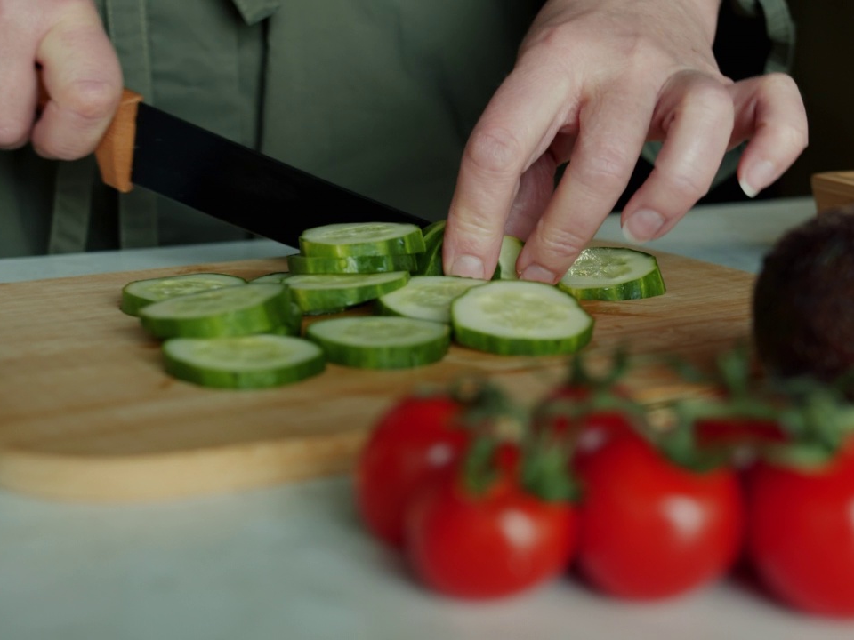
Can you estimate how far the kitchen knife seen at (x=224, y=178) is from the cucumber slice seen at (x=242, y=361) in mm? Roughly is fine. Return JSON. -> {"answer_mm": 174}
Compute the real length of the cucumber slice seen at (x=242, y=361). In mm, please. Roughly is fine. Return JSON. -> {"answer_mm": 50}
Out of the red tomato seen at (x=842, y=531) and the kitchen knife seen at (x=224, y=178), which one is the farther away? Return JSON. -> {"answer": "kitchen knife"}
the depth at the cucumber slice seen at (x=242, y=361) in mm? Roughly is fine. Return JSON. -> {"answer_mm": 530}
